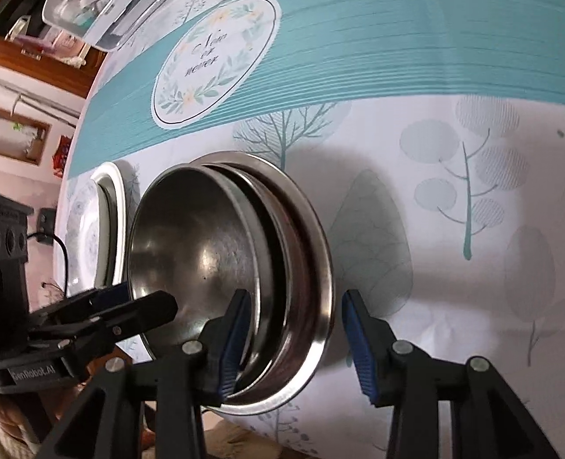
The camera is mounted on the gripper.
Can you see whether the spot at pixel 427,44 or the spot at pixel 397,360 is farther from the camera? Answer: The spot at pixel 427,44
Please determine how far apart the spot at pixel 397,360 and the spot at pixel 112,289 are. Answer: Approx. 20.9 cm
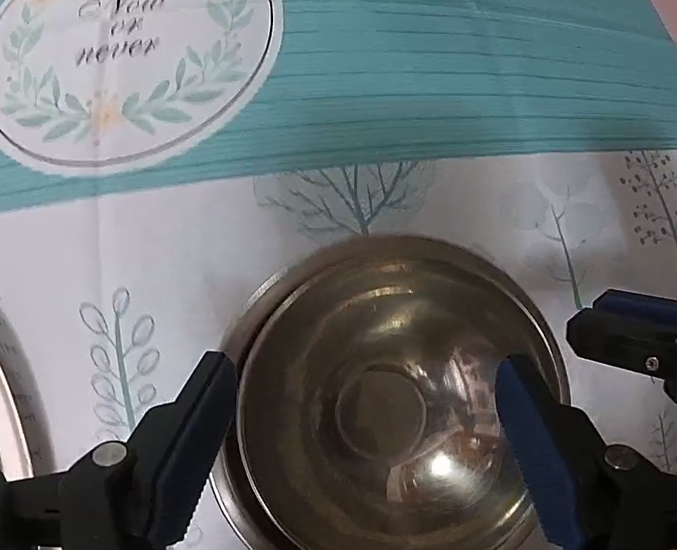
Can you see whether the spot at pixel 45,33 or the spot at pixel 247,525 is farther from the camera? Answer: The spot at pixel 45,33
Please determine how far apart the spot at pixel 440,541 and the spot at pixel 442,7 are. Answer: Approx. 32.1 cm
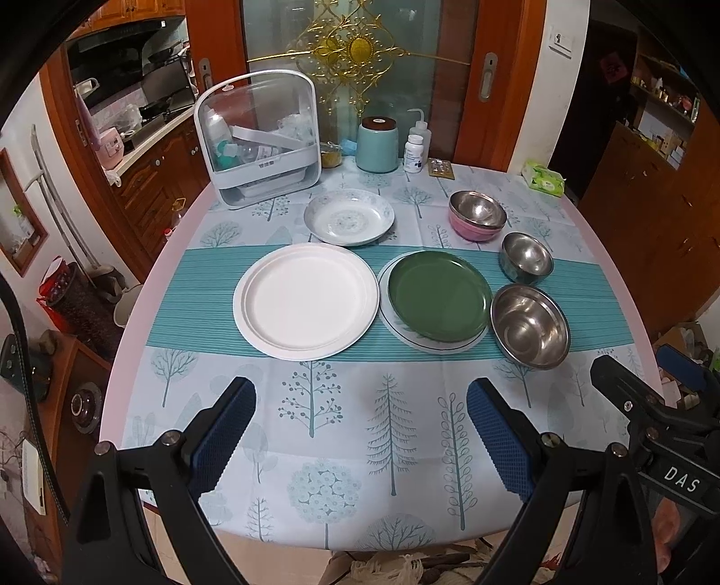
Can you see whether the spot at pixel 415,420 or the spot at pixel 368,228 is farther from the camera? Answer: The spot at pixel 368,228
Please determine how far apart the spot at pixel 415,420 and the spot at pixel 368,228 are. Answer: Approx. 36.1 cm
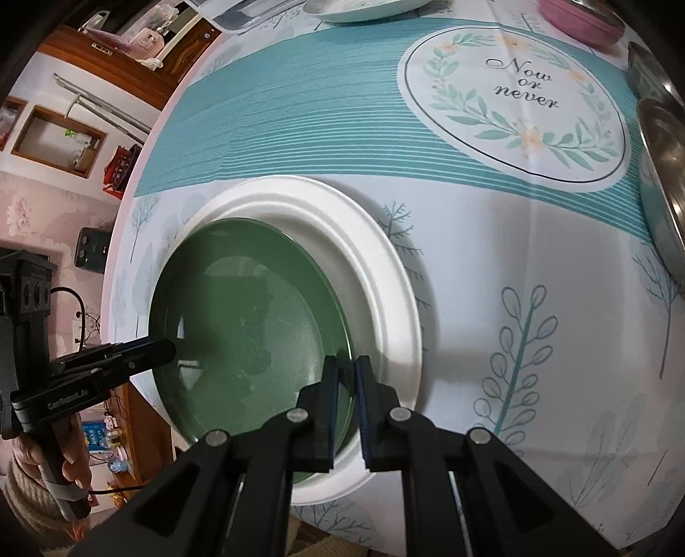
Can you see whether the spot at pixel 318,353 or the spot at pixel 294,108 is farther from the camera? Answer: The spot at pixel 294,108
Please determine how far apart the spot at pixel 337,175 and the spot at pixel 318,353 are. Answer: Approx. 11.3 cm
